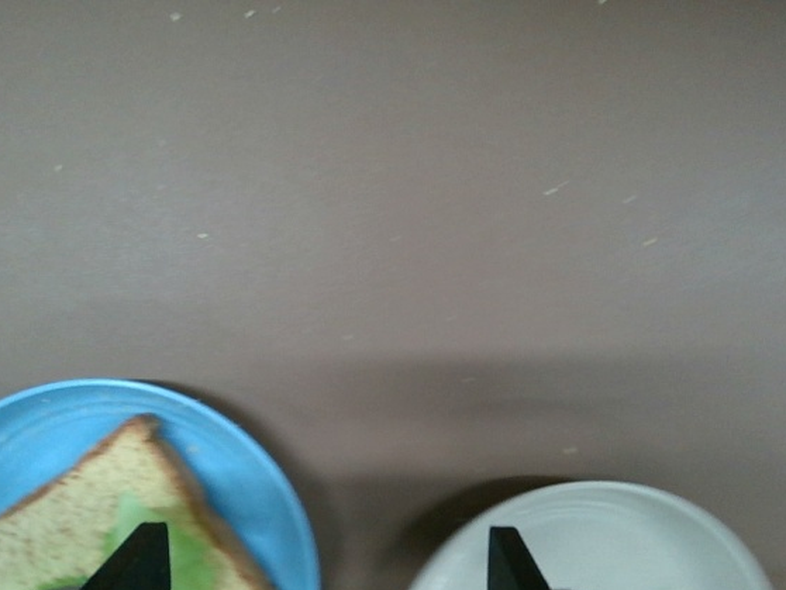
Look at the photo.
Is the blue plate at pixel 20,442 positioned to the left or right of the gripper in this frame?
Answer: left
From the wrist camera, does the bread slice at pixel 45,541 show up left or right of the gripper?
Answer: left
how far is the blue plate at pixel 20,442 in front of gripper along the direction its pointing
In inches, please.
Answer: 3.9 inches
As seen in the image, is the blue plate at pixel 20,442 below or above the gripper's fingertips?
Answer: above
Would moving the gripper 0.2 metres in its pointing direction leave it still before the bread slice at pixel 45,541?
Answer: no
